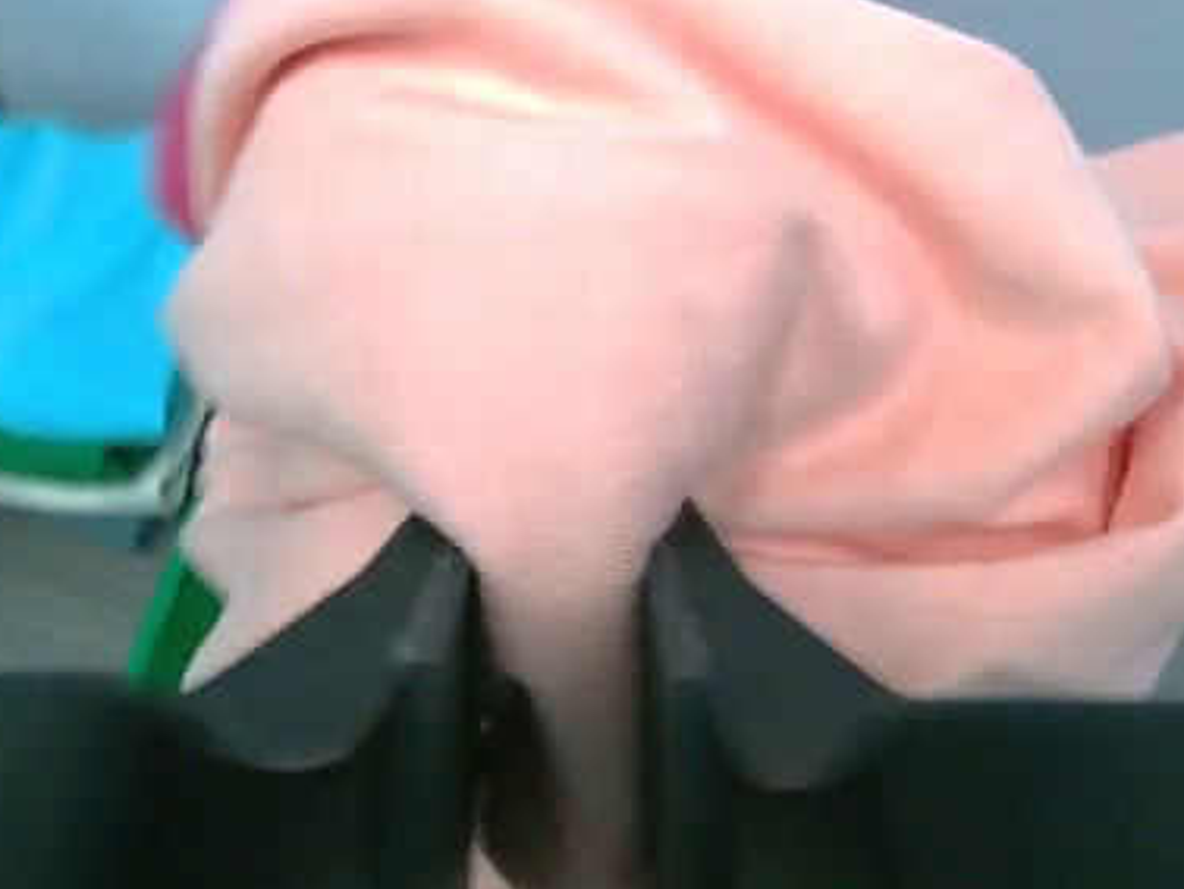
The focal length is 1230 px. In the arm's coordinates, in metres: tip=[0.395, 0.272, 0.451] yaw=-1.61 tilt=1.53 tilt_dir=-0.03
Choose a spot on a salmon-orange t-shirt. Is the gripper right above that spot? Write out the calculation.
Salmon-orange t-shirt: at (676, 312)
Spot straight below the gripper: (562, 517)
Gap right in the picture ≈ 0.016 m
Gap up in the picture ≈ 0.001 m
Picture right, in the arm's axes = (cos(yaw), sin(yaw)) = (cos(-1.61), sin(-1.61)) = (-0.039, -0.999)
Picture up, in the arm's axes = (-sin(yaw), cos(yaw)) = (0.999, -0.039)
Move = gap right × picture right + gap up × picture up = 0.016 × (-0.039, -0.999) + 0.001 × (0.999, -0.039) = (0.000, -0.016) m
New position = tip + move = (0.395, 0.272) + (0.000, -0.016) = (0.395, 0.256) m
Length of the move = √(0.000² + (-0.016)²) = 0.016 m
Lined up (within 0.02 m)? 0.016 < 0.02, so yes
